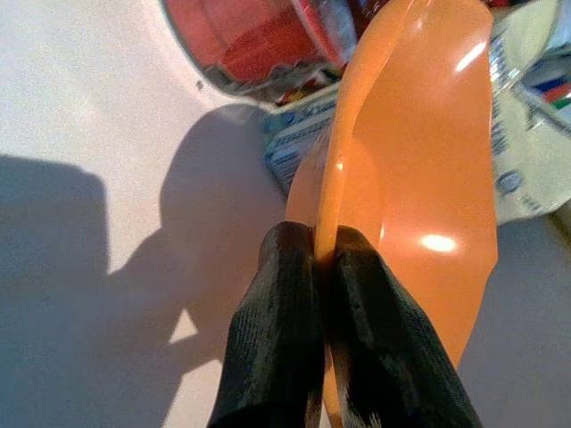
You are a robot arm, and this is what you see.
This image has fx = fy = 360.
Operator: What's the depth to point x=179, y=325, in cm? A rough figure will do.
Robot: 15 cm
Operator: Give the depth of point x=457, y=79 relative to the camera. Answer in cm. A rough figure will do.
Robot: 18 cm
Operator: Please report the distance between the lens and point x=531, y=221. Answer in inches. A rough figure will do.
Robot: 11 in
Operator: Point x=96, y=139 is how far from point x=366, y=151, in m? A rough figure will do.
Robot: 0.12 m
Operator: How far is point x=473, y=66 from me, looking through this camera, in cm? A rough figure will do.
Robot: 18 cm
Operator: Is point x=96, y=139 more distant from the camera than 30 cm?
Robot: no
